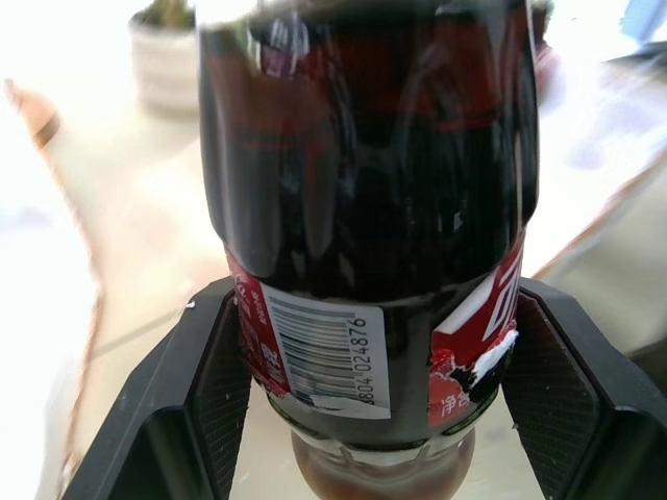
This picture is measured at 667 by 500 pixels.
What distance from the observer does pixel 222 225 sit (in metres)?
0.06

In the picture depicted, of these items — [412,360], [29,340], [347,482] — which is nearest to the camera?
[412,360]

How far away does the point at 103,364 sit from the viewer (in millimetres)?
226

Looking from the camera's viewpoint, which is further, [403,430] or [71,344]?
[71,344]

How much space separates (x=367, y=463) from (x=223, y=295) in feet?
0.13

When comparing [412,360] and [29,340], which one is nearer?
[412,360]

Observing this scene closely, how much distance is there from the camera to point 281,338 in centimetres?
6.2

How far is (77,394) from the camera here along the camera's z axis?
21.2cm

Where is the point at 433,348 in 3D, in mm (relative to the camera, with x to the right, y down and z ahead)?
(14, 14, 58)

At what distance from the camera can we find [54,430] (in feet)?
0.65

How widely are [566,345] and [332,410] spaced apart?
0.128 ft

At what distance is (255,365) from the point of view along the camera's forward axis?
0.07 meters

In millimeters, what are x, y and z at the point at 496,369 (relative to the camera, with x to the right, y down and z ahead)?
(27, 20, 68)

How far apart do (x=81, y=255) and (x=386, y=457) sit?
10.63 inches

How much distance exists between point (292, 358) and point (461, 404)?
0.094 ft

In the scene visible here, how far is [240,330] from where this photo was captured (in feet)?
0.24

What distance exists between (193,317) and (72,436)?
18.0 centimetres

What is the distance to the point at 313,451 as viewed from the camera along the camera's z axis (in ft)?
0.26

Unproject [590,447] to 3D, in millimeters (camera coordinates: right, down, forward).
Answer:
(37, 28, 58)

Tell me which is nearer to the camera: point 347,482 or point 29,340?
point 347,482

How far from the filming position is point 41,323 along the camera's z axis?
23.9cm

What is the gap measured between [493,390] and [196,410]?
0.160 ft

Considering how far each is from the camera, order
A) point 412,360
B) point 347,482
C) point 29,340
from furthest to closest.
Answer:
point 29,340
point 347,482
point 412,360
